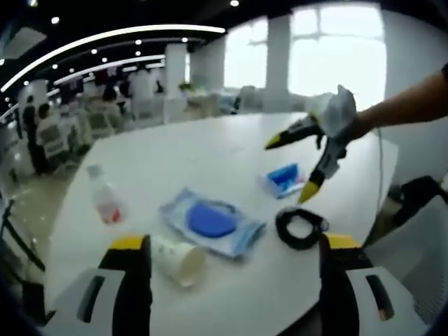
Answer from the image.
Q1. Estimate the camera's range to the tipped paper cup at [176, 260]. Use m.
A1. 0.196 m

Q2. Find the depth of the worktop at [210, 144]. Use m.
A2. 0.738 m

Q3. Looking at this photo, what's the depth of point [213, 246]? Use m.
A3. 0.281 m

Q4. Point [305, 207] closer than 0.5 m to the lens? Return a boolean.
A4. true

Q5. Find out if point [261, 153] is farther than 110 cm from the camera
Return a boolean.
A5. false

